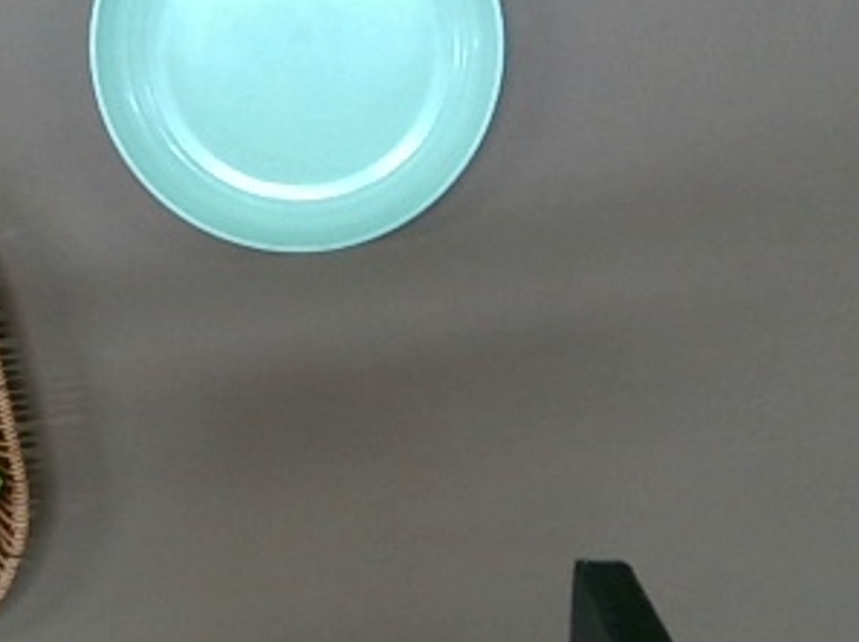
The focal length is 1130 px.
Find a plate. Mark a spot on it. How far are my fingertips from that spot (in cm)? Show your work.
Where the fingertips would meet: at (245, 583), depth ≈ 16.4 cm
Plate: at (296, 33), depth ≈ 55.1 cm
Forward = object depth - fingertip depth = 55.1 - 16.4 = 38.7 cm
Right of the fingertips ≈ 0.1 cm
Down from the fingertips ≈ -12.4 cm
Distance = √(forward² + right² + down²) = √(38.7² + 0.1² + (-12.4)²) = 40.6 cm
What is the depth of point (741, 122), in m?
0.55
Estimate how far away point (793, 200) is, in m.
0.56
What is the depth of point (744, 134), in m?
0.55
